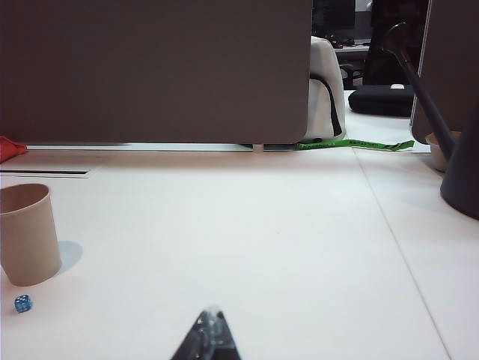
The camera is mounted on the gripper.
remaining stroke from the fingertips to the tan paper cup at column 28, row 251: 19 centimetres
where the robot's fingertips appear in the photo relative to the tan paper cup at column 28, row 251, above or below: below
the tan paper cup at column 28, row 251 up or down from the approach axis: down
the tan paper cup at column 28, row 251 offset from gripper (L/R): left: 22 centimetres
